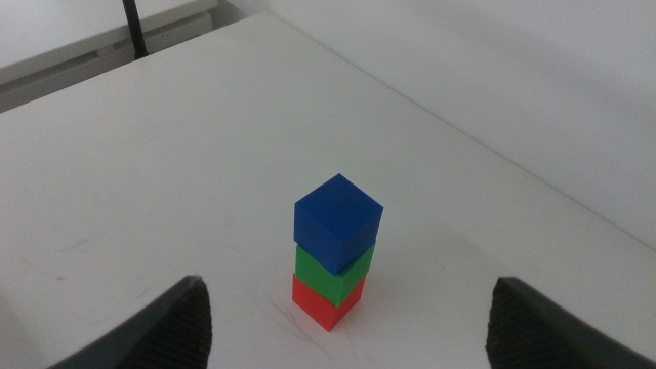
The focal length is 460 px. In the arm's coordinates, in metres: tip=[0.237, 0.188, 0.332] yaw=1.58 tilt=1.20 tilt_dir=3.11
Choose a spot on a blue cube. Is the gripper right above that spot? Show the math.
Blue cube: pixel (338, 214)
Where the gripper would land: below the image
Gap right in the image ~ 0.015 m
Gap up in the image ~ 0.178 m
Image right, in the arm's axes = (cos(yaw), sin(yaw)) = (cos(1.58), sin(1.58)) = (-0.009, 1.000)
Image up, in the arm's axes = (-sin(yaw), cos(yaw)) = (-1.000, -0.009)
Move = gap right * image right + gap up * image up = 0.015 * (-0.009, 1.000) + 0.178 * (-1.000, -0.009) = (-0.178, 0.013) m
New position = tip + move = (0.237, 0.188) + (-0.178, 0.013) = (0.059, 0.201) m
Length of the move = sqrt((-0.178)**2 + 0.013**2) = 0.178 m
Lined up (within 0.02 m)? 0.178 >= 0.02, so no
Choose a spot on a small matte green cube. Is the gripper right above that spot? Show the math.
Small matte green cube: pixel (333, 286)
Where the gripper would land: below the image
Gap right in the image ~ 0.018 m
Gap up in the image ~ 0.165 m
Image right, in the arm's axes = (cos(yaw), sin(yaw)) = (cos(1.58), sin(1.58)) = (-0.009, 1.000)
Image up, in the arm's axes = (-sin(yaw), cos(yaw)) = (-1.000, -0.009)
Move = gap right * image right + gap up * image up = 0.018 * (-0.009, 1.000) + 0.165 * (-1.000, -0.009) = (-0.165, 0.017) m
New position = tip + move = (0.237, 0.188) + (-0.165, 0.017) = (0.072, 0.205) m
Length of the move = sqrt((-0.165)**2 + 0.017**2) = 0.166 m
Lined up (within 0.02 m)? 0.166 >= 0.02, so no
